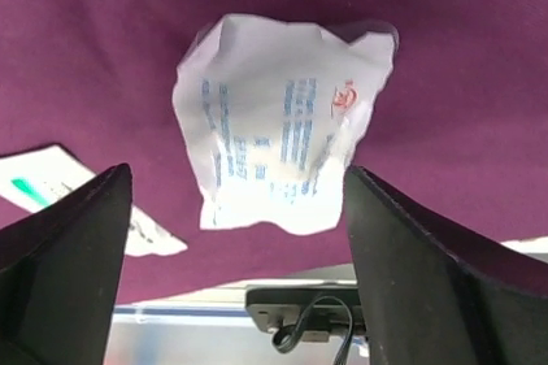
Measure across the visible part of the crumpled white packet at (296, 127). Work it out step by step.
Real size ≈ 5.2 cm
Edges: (177, 118), (365, 133)
Size in the image = √((365 - 177)² + (133 - 118)²) = 189 px
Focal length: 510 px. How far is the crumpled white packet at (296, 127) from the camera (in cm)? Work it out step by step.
Distance = focal length × real size / size in the image = 510 × 5.2 / 189 = 14.0 cm
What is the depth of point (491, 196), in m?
0.175
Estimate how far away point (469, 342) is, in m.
0.068
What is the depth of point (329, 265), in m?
0.245
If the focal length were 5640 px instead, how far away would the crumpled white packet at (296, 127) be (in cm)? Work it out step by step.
Distance = focal length × real size / size in the image = 5640 × 5.2 / 189 = 155.2 cm
